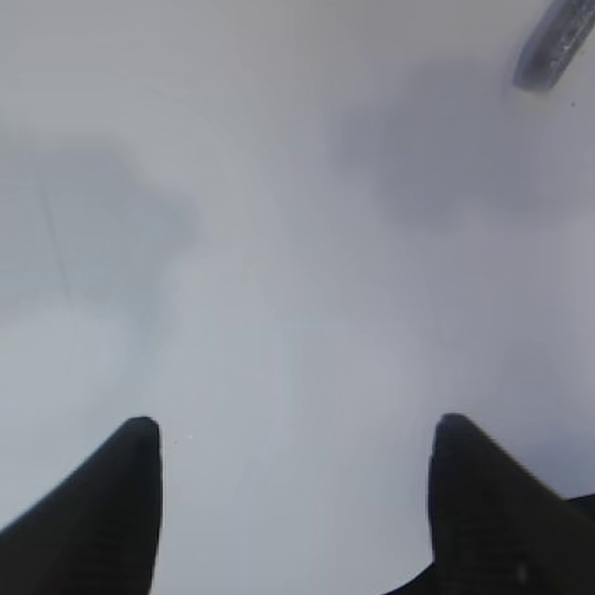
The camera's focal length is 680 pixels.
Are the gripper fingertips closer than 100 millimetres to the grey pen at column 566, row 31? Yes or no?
no
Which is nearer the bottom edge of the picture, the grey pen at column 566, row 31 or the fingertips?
the fingertips
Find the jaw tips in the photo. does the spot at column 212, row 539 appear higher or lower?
lower
